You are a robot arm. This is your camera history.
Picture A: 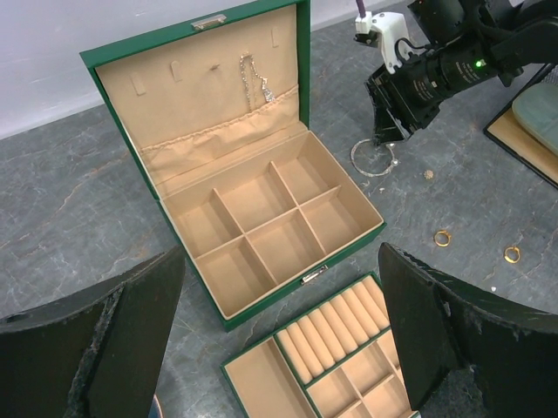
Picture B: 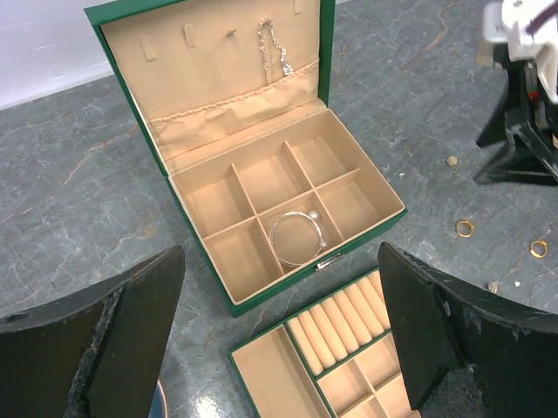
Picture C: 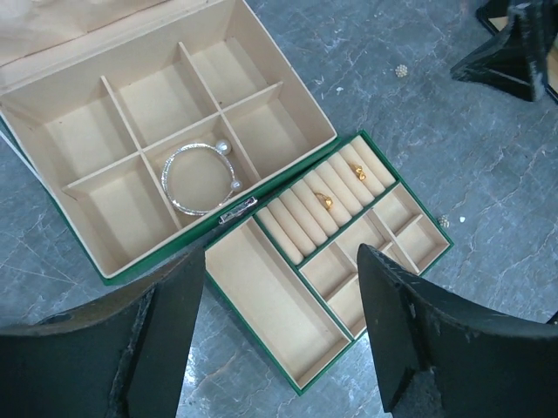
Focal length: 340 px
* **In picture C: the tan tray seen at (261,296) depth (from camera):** 32.3 cm
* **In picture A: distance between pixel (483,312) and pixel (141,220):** 45.1 cm
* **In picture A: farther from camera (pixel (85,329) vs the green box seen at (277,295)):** the green box seen at (277,295)
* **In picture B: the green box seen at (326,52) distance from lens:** 40.0 cm
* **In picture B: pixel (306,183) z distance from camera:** 43.7 cm
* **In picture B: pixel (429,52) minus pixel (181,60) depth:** 27.5 cm
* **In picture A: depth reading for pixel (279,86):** 43.0 cm
